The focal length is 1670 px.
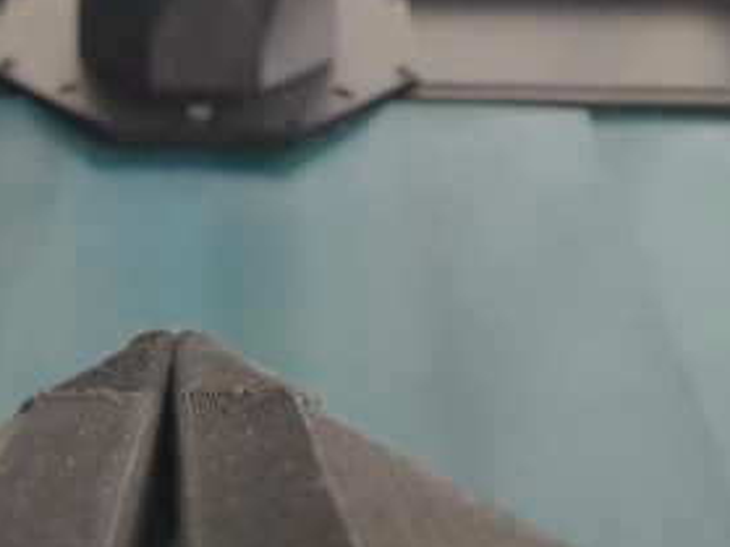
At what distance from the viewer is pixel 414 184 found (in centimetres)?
67.9

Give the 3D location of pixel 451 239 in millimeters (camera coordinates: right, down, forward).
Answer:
(33, -13, 642)

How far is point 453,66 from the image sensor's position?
0.784 m

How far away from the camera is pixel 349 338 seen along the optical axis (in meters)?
0.578

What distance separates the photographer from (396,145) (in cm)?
70.9

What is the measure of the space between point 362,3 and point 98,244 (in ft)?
0.815

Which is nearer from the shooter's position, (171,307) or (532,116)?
(171,307)

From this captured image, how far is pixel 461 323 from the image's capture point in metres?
0.592

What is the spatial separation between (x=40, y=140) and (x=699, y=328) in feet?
0.924

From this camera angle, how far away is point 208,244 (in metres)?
0.629

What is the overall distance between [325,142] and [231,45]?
57 millimetres

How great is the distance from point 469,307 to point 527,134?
145 mm

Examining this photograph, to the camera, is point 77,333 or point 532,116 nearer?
point 77,333

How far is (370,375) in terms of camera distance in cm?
56.0

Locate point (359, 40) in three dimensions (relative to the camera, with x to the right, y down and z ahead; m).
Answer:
(-0.003, -0.108, 0.778)

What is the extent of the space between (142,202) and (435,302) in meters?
0.129

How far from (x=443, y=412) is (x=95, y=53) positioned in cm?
26.5

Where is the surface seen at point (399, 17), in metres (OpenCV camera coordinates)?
(0.016, -0.123, 0.807)

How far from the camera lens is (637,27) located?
837mm

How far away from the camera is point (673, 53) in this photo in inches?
31.87
